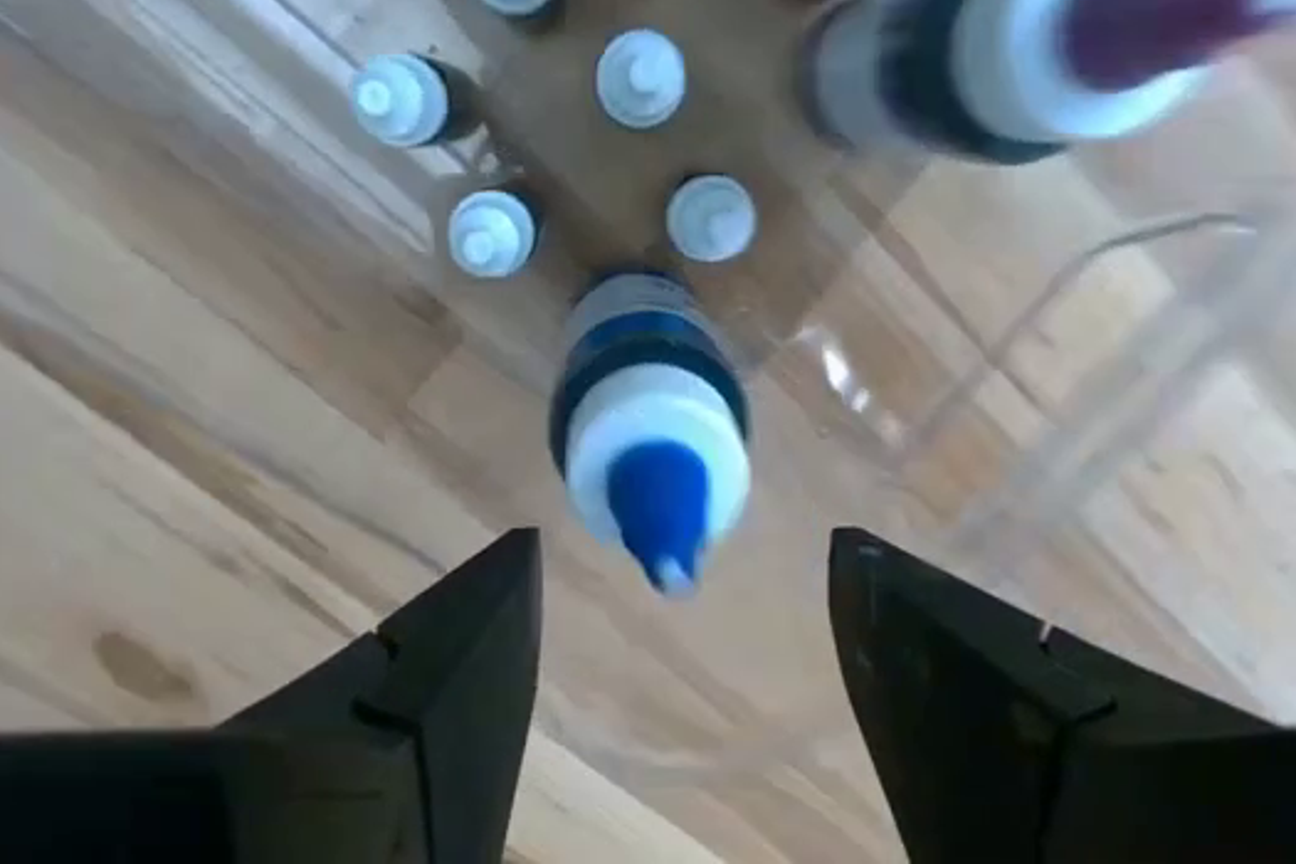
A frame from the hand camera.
**Question:** Tell me the distance from the camera to the white cap seen at (640, 77). Round it. Tell me briefly.
**Answer:** 15 cm or so.

